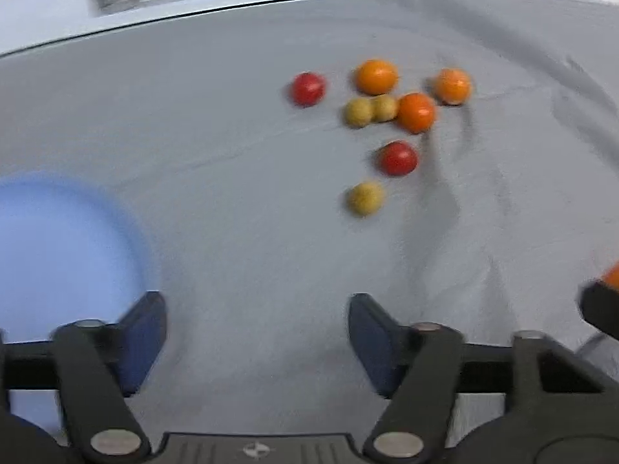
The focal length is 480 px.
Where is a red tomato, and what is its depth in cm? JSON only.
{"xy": [397, 158], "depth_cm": 39.4}
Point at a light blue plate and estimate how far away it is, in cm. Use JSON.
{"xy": [31, 254], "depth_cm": 32.7}
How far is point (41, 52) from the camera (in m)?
0.462
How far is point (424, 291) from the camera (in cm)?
33.6
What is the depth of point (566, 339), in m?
0.321
